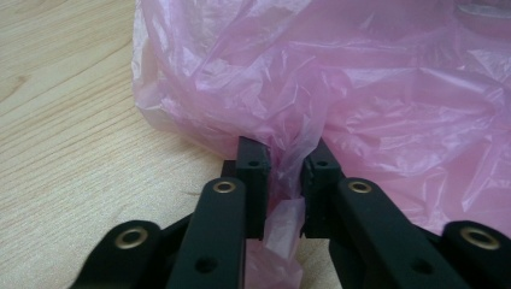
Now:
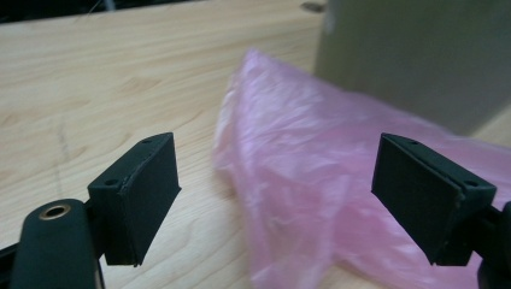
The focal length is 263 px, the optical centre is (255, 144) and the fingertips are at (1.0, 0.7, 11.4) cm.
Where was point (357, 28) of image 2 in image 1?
out of view
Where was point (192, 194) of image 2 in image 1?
[121, 163]
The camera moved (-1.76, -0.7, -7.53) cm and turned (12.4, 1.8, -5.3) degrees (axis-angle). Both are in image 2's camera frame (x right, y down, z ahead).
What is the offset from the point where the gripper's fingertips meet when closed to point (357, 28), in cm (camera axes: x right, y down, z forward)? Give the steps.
In image 1: out of view, so can't triangulate
Depth by eye ≈ 20.9 cm
Right of the camera ≈ 8.2 cm
Down from the camera ≈ -9.4 cm
Offset = (right, down, depth) - fingertips = (8.2, -9.4, 20.9) - (1.0, 0.7, 11.4) = (7.2, -10.1, 9.5) cm
Between the fingers? no
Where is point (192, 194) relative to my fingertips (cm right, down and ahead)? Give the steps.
In image 1: (121, 163)
Lens distortion: small
Corrected for the turn = (121, 163) rotated by (-12.4, -1.8, 5.3) degrees = (101, 209)
Parallax in x = 101 - 192 = -91 px
Pixels from centre = 101 - 255 = -154 px
Depth = (focal length * move right - pixels from centre * move ahead) / parallax = (263 * (-1.76) - (-154) * (-7.53)) / (-91) = (-462.88 - 1159.62) / (-91) = -1622.5 / (-91) = 17.8 cm
Right of the camera = (x - centre x) * depth / focal length = (192 - 255) * 17.8 / 263 = -4.3 cm
Down from the camera = (y - centre y) * depth / focal length = (194 - 144) * 17.8 / 263 = 3.4 cm
Offset = (right, down, depth) - fingertips = (-4.3, 3.4, 17.8) - (1.0, 0.7, 11.4) = (-5.3, 2.7, 6.4) cm
Between the fingers? no
